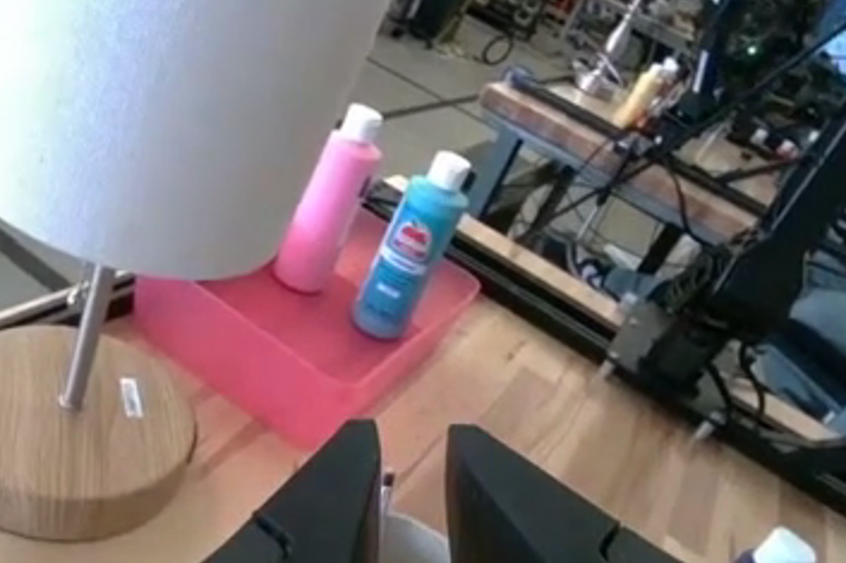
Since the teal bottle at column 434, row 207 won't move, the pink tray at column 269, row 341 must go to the right in the image to meet it.
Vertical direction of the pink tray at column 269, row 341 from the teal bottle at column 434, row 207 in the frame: down
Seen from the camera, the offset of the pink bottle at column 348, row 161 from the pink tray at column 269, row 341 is 5.2 cm to the right, 14.4 cm up and 13.0 cm forward.
